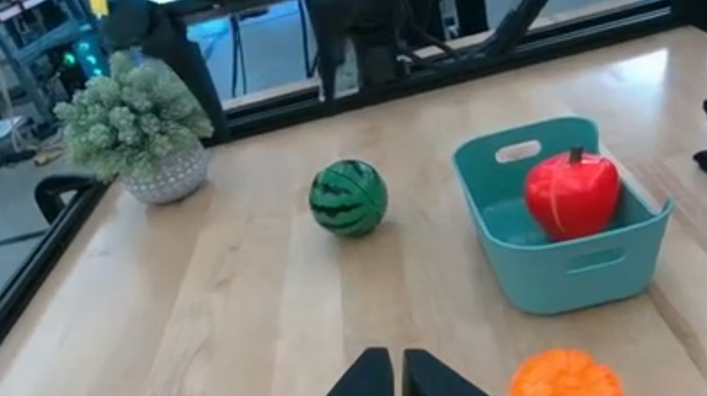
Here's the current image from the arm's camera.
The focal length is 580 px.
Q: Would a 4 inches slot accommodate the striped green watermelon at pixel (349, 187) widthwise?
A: Yes.
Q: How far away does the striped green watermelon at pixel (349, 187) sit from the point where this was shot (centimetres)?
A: 44.1
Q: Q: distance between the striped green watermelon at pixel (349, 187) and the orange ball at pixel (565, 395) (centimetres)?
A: 24.1
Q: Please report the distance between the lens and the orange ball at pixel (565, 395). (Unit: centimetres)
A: 25.7
